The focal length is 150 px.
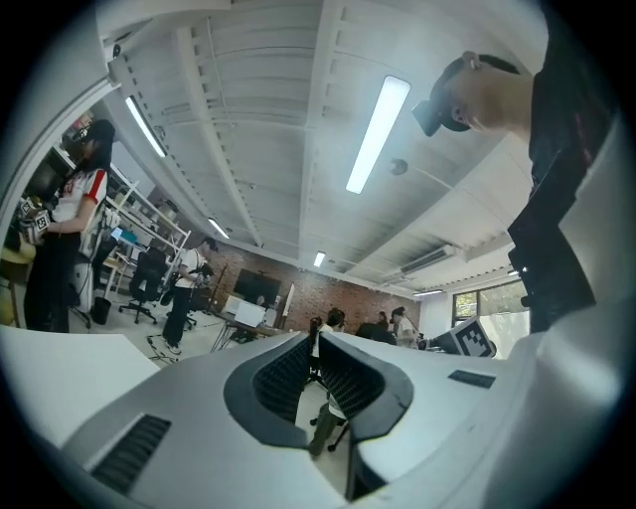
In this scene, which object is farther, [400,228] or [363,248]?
[363,248]

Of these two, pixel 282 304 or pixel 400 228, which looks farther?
pixel 282 304

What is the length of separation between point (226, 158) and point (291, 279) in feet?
12.693

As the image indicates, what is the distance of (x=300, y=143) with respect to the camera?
163.8 centimetres

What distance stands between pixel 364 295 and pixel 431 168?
4413 millimetres

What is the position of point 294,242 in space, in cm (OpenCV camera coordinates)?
(-67.1, -39.1, 444.8)

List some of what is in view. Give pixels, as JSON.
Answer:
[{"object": "white ribbed ceiling", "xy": [257, 120]}, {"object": "window", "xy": [491, 303]}]

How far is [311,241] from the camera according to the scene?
13.325 feet

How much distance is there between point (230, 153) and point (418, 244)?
3.924m

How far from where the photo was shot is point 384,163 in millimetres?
1596

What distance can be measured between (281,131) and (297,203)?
136.6cm

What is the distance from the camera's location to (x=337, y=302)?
16.007 ft

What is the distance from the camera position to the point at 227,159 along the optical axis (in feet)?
6.759

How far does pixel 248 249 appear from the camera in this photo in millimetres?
5126

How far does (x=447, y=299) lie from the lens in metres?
4.157

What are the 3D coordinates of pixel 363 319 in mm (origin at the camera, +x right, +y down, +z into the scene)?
(1559, 2187, 4767)

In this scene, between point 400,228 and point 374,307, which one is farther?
point 374,307

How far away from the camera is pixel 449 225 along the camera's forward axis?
2.089 m
